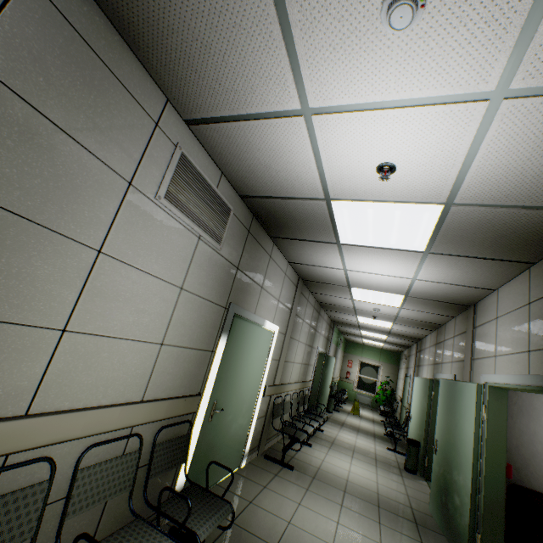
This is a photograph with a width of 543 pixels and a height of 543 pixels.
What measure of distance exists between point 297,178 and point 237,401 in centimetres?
299

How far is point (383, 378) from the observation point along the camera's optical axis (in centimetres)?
1502

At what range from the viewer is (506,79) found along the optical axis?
1297mm

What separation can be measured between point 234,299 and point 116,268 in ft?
5.35

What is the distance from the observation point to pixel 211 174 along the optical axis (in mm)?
2535

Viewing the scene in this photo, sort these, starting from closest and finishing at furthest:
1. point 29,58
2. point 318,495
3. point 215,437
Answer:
point 29,58 < point 215,437 < point 318,495

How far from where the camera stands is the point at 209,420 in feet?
10.1

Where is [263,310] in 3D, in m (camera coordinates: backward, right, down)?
(-4.11, -0.12, 0.58)

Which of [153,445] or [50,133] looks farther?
[153,445]

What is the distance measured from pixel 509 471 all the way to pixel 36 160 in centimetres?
517

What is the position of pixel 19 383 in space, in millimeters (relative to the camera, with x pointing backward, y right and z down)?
(-1374, -1273, 565)

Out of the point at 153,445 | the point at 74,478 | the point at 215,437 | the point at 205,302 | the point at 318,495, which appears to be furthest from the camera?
the point at 318,495

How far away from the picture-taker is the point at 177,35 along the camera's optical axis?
4.87ft

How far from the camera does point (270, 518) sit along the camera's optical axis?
10.1ft

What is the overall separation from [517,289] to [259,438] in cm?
437

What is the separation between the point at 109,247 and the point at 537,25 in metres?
2.34

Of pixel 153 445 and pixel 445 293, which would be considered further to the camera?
pixel 445 293

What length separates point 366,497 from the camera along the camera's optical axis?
13.9 ft

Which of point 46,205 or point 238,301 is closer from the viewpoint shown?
point 46,205

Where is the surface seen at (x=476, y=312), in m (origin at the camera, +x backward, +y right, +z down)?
(-4.29, 3.23, 0.65)

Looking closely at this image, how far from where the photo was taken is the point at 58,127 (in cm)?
137

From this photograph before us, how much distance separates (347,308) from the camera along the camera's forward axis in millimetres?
7262

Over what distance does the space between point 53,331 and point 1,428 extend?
0.47m
